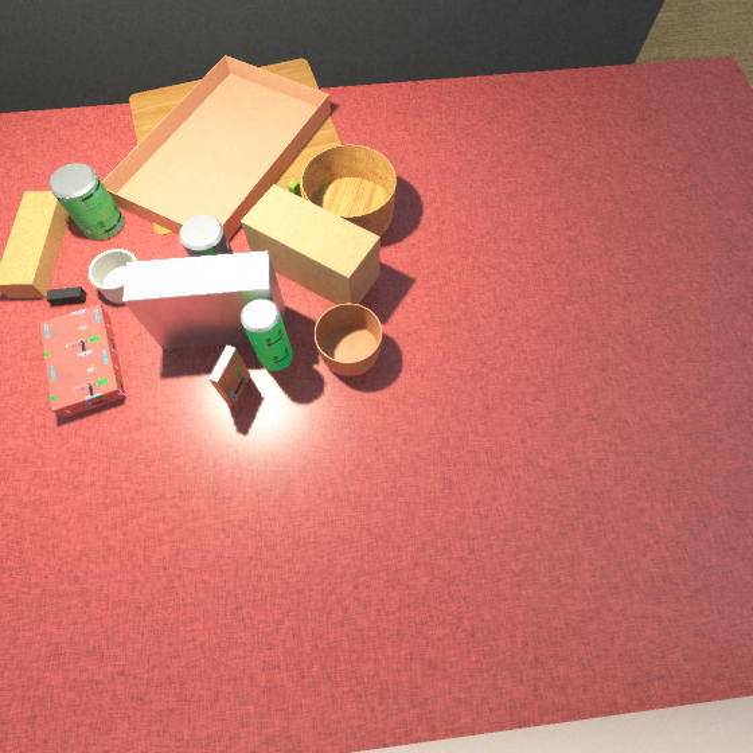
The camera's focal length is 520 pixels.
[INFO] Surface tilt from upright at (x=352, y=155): 2 deg
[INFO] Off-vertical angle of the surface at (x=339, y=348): 90 deg
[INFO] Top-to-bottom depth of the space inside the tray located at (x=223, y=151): 4 centimeters
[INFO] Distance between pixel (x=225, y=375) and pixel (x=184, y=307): 11 centimeters
